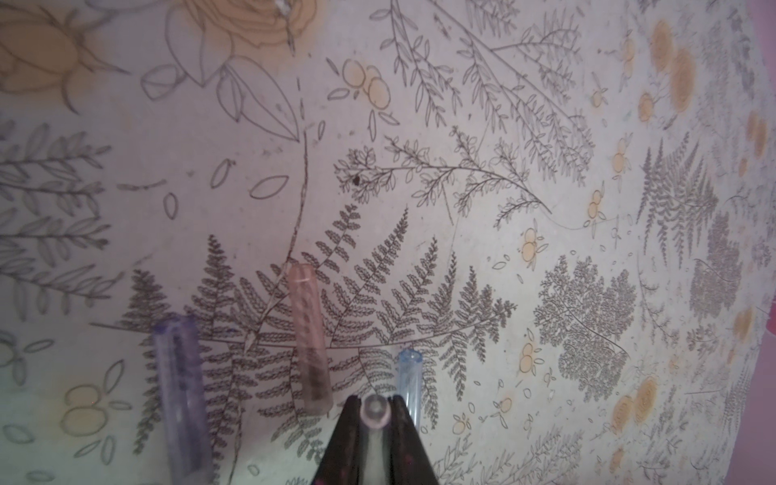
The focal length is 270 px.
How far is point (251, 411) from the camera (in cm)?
8.7
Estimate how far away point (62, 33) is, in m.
0.06
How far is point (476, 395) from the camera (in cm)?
13.3
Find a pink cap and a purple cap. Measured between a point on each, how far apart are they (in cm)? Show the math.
Pink cap: pixel (308, 335), depth ≈ 9.3 cm
Purple cap: pixel (176, 391), depth ≈ 7.7 cm
Gap across the image ≈ 3.5 cm
Depth gap = 9.3 − 7.7 = 1.6 cm
Distance = √(gap across the image² + depth gap²) = √(3.5² + 1.6²) = 3.8 cm
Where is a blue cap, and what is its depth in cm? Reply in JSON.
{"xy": [409, 378], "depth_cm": 11.2}
